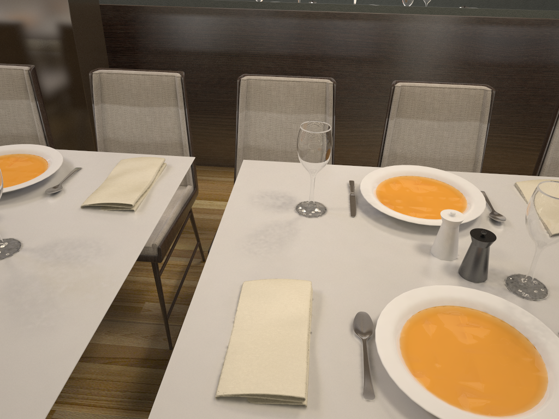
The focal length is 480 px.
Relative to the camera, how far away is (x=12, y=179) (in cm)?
133

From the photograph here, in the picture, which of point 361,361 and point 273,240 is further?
point 273,240

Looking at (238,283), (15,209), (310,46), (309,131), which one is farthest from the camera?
(310,46)

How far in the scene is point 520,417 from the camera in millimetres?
701

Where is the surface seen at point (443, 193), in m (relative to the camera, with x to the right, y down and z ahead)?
(0.44, 0.01, 1.30)

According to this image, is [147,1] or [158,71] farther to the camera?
[147,1]

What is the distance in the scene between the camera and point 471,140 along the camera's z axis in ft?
5.90

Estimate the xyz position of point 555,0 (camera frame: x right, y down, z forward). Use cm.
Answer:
(254, -174, 446)

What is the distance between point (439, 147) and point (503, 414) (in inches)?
48.1

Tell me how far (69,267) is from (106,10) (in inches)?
84.4

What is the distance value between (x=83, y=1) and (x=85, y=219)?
1.54 metres

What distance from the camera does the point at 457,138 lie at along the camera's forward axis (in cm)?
179

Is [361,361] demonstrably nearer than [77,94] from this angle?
Yes

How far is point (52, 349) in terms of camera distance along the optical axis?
83 centimetres

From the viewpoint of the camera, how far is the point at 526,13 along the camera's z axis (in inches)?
105

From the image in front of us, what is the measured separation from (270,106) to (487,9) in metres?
1.64

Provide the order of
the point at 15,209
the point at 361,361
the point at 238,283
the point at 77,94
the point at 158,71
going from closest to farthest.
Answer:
the point at 361,361, the point at 238,283, the point at 15,209, the point at 158,71, the point at 77,94

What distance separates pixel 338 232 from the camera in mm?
1161

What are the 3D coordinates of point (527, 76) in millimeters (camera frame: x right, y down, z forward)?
(1382, -629, 2700)

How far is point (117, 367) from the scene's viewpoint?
1.74 metres

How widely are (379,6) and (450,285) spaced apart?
2.19m

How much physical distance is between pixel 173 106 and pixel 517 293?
1353 millimetres

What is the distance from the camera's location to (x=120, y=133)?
6.25 feet
